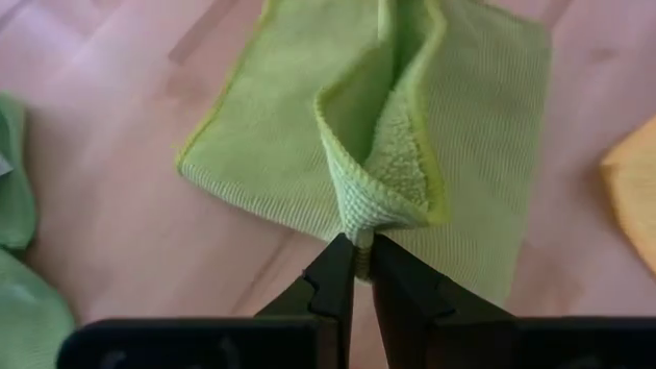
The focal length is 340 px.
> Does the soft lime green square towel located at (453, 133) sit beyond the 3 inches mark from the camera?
yes
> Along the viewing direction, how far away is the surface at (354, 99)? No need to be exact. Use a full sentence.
The surface at (354, 99) appears at a camera distance of 5 inches.
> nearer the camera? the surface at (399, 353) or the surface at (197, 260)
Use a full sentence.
Of the surface at (399, 353) and the surface at (197, 260), the lower depth value goes to the surface at (399, 353).
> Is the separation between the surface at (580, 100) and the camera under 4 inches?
no
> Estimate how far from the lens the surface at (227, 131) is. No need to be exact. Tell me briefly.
The depth of the surface at (227, 131) is 7 inches.
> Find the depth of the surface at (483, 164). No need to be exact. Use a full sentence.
The camera sees the surface at (483, 164) at a depth of 6 inches.
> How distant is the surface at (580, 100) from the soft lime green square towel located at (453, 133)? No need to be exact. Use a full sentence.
Measured point to point, the soft lime green square towel located at (453, 133) and the surface at (580, 100) are 4 inches apart.
